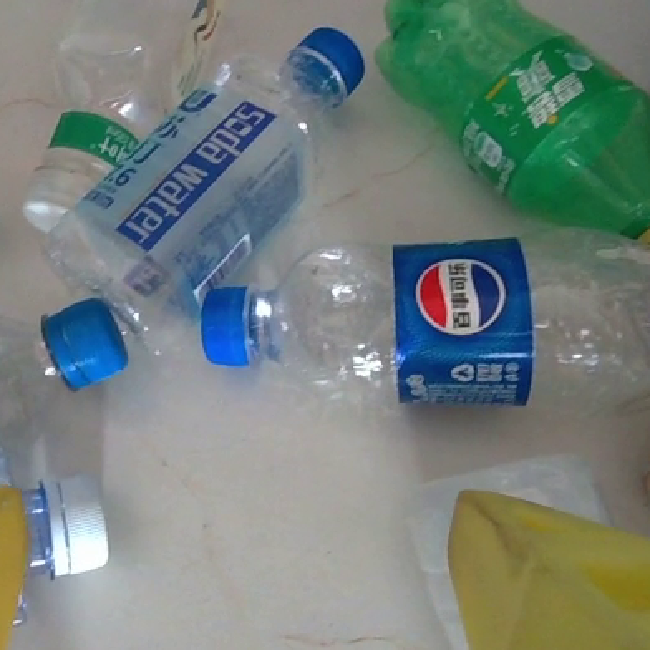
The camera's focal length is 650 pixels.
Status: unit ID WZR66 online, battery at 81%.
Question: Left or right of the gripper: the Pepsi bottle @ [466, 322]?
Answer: right

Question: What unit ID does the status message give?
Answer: The unit ID is WZR66.

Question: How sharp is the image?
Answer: Somewhat soft and grainy

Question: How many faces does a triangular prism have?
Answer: Five faces

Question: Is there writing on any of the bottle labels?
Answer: Yes, some of the labels have writing on them.

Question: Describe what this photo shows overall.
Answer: Several plastic drink bottles are scattered on a pale, marble-like surface. Most are clear and one is green, and some have labels. Yellow shapes intrude at the lower left and lower right edges.

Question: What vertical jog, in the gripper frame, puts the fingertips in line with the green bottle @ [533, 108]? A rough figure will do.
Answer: up: 1 in

